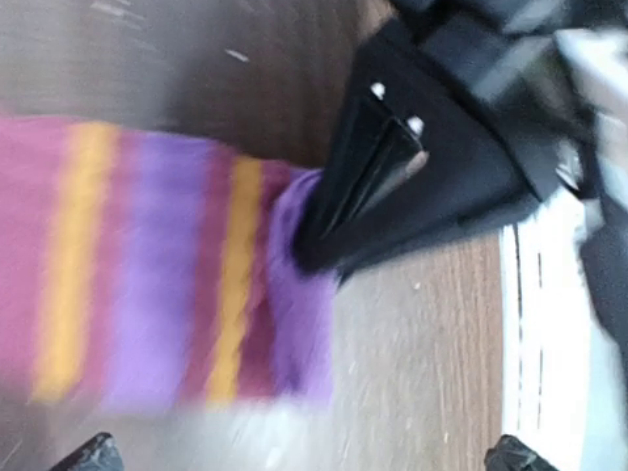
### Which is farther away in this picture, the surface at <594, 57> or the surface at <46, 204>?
The surface at <46, 204>

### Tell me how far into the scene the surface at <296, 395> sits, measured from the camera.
140 mm

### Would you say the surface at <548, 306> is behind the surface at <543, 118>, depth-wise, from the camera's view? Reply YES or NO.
YES

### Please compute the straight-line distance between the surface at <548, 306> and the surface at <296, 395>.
205 mm

